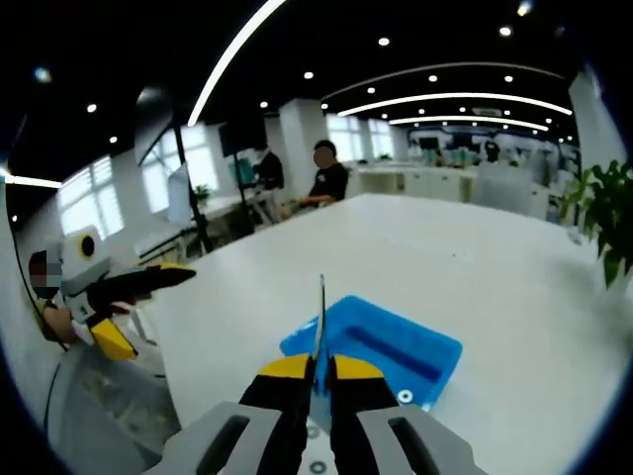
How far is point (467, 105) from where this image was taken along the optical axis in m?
3.16

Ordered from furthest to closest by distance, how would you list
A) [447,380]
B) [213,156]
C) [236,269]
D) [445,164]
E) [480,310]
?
[445,164] > [213,156] > [236,269] > [480,310] > [447,380]

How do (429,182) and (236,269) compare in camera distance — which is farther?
(429,182)

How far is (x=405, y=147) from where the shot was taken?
536.3 cm

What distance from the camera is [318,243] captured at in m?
0.61

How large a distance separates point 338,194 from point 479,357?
6.263ft

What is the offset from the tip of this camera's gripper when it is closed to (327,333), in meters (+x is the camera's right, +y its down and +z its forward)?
(0.007, 0.046, 0.138)

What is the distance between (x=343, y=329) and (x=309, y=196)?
1.96 metres

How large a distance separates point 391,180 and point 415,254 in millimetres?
3074

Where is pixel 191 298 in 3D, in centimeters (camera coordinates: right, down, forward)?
(-30.8, 11.0, 42.9)

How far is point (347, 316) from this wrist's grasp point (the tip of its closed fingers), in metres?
0.16

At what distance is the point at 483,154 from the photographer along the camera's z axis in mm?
3402

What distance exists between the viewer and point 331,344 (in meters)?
0.27

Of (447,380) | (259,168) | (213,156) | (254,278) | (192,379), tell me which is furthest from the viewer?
(213,156)

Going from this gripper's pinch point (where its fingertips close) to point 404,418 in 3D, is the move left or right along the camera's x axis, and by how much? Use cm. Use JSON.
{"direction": "right", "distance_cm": 2.2}

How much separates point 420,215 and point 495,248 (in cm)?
34.7

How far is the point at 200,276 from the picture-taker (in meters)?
0.53

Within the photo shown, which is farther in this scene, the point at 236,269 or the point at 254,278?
the point at 236,269

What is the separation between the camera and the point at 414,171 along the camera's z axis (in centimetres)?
231.5

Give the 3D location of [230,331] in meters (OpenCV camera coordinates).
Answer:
(-0.152, 0.135, 0.320)

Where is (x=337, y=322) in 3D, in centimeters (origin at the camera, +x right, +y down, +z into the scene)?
(2.5, 9.4, 27.2)

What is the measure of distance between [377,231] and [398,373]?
0.48 metres

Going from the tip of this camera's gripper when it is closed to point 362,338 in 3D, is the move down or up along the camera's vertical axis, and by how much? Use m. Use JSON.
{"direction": "down", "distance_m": 0.056}

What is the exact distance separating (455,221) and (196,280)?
848 mm

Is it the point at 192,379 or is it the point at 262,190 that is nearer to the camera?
the point at 192,379

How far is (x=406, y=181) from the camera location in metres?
2.44

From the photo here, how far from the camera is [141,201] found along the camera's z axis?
252.7 cm
